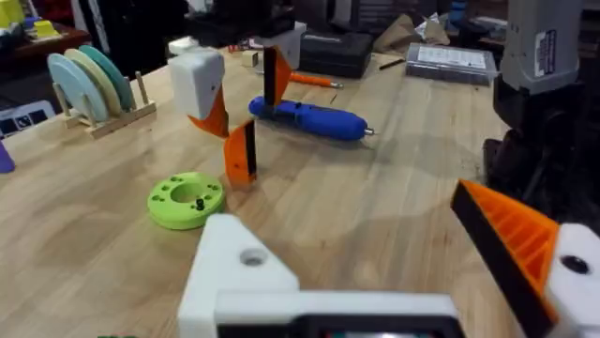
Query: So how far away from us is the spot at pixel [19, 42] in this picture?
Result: 1.212 m from the camera.
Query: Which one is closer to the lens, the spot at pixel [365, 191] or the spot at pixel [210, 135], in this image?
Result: The spot at pixel [365, 191] is the nearer one.
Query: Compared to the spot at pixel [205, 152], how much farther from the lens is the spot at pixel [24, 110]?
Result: It's 0.799 m farther away.
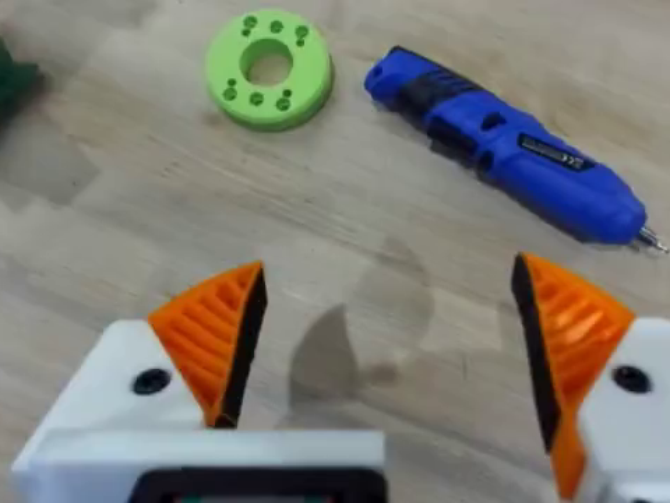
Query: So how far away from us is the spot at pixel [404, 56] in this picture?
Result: 0.341 m from the camera.
